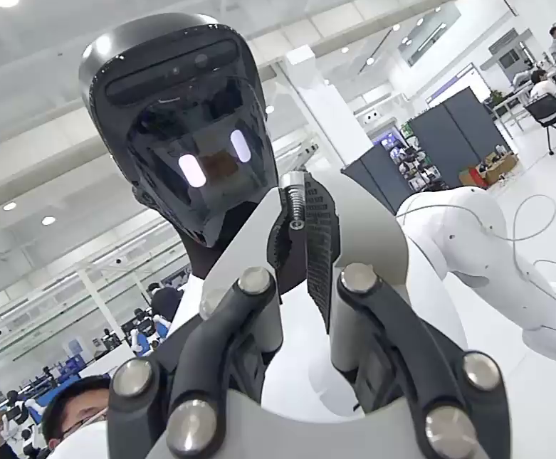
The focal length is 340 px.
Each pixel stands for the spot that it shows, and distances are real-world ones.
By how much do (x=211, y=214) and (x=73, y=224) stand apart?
6.732 metres

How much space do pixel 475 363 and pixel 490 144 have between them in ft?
14.014

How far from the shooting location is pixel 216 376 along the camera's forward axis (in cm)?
7.1

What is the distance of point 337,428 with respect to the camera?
6.2 centimetres

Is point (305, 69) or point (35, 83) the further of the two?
point (305, 69)

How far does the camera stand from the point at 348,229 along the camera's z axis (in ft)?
0.324

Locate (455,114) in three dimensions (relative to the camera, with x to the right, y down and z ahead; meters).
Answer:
(2.004, -1.306, 3.610)

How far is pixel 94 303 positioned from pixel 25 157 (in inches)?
107.58

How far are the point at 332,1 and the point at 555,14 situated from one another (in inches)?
132.08

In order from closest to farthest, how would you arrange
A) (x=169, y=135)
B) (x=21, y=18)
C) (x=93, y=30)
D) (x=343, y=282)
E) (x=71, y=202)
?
(x=343, y=282)
(x=169, y=135)
(x=21, y=18)
(x=93, y=30)
(x=71, y=202)

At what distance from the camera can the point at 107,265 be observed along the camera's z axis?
20.044 feet

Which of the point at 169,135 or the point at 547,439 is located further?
the point at 547,439

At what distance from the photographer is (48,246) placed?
20.098 feet

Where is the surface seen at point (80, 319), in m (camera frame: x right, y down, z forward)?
(-3.165, 1.426, 5.983)

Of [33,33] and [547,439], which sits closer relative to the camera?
[547,439]

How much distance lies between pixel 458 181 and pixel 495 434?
408.3 cm

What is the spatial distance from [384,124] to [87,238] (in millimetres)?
5448

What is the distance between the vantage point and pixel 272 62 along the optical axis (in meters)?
4.832

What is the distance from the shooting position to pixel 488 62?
5.201m

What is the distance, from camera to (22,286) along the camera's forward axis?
5981 mm

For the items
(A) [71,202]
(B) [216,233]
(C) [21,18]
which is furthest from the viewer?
(A) [71,202]

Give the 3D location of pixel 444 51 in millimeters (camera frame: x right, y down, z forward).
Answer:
(2939, -3214, 5568)

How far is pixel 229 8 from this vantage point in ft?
14.083
